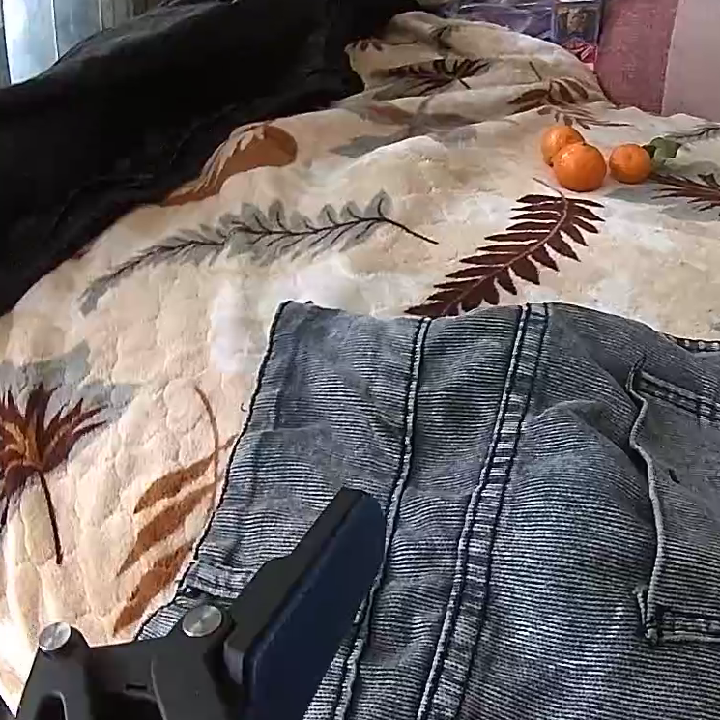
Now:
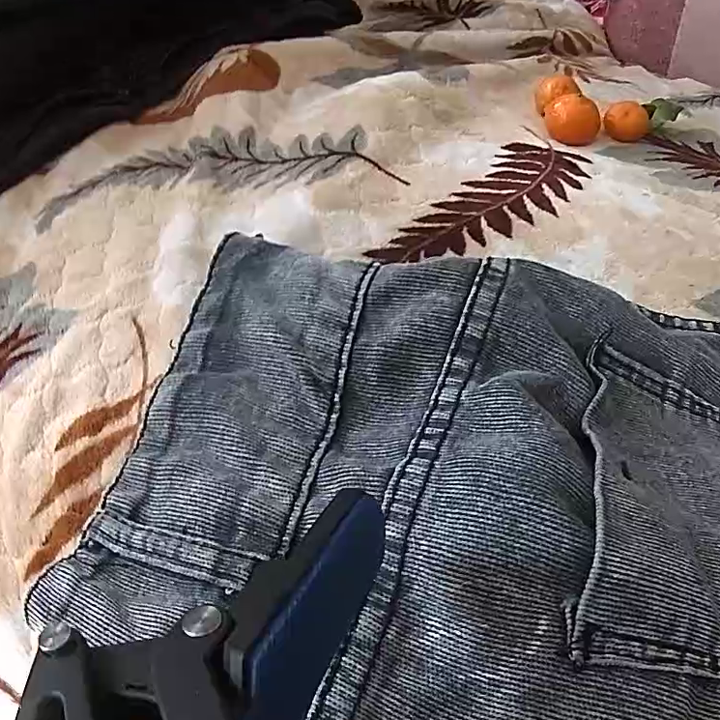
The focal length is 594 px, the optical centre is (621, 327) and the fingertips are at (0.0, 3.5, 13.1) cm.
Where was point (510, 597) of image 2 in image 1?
[589, 590]
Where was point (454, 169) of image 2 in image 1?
[477, 225]
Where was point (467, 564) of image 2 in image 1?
[548, 566]
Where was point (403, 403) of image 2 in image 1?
[468, 439]
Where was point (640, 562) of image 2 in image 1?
[697, 550]
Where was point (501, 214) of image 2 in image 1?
[526, 263]
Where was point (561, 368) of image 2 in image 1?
[606, 395]
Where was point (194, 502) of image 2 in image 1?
[287, 543]
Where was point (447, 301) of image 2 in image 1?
[497, 345]
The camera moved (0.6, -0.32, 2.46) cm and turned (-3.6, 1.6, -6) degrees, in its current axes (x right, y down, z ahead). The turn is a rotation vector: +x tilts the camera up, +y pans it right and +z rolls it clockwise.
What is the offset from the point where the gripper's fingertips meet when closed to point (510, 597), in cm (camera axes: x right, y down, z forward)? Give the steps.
Match in image 1: (589, 590)
Lens distortion: noticeable, but triangulation still works here
Without the rotation = (589, 590) rotated by (3.6, -1.6, 6) degrees = (549, 542)
Shift in y = 542 - 597 = -55 px
Pixels from centre = 542 - 327 = 215 px
Depth = (focal length * move down - pixels from centre * move ahead) / shift = (594 * (-0.32) - 215 * 2.46) / (-55) = (-190.08 - 528.9) / (-55) = -718.98 / (-55) = 13.1 cm
Right of the camera ~ -2.7 cm
Down from the camera ~ 6.5 cm
Offset = (right, down, depth) - fingertips = (-2.7, 6.5, 13.1) - (0.0, 3.5, 13.1) = (-2.7, 3.0, 0.0) cm
Between the fingers? no
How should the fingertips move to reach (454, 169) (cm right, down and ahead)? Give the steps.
Match in image 1: (477, 225)
Lens distortion: too large to triangulate
Depth ~ 34.2 cm
Right of the camera ~ -10.1 cm
Down from the camera ~ -9.6 cm
Offset = (right, down, depth) - fingertips = (-10.1, -9.6, 34.2) - (0.0, 3.5, 13.1) = (-10.1, -13.1, 21.1) cm
Between the fingers? no
